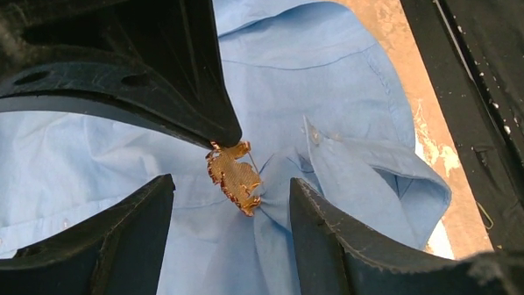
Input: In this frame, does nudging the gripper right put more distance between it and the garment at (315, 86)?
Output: no
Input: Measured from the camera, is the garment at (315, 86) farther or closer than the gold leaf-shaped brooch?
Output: farther
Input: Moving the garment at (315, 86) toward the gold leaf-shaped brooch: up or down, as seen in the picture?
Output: down
